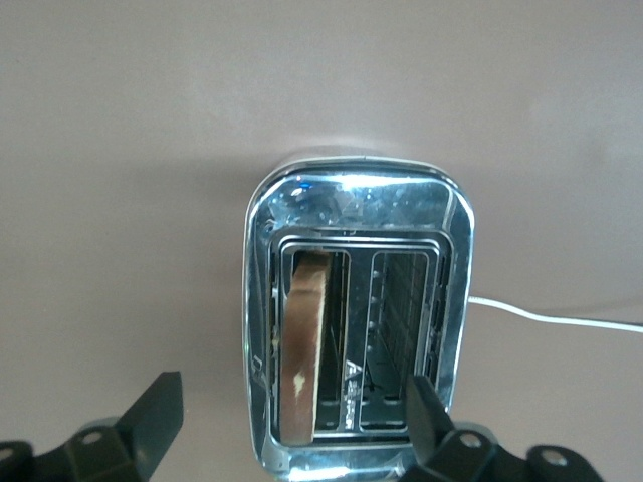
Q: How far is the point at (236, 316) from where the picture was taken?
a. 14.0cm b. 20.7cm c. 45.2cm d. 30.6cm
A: c
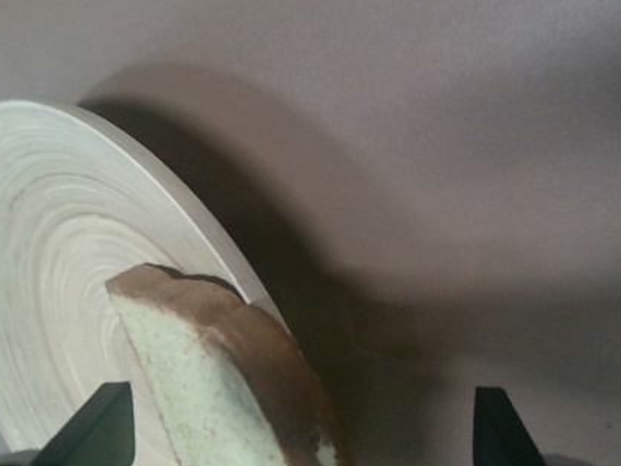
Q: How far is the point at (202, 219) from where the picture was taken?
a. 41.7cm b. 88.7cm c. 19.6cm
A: c
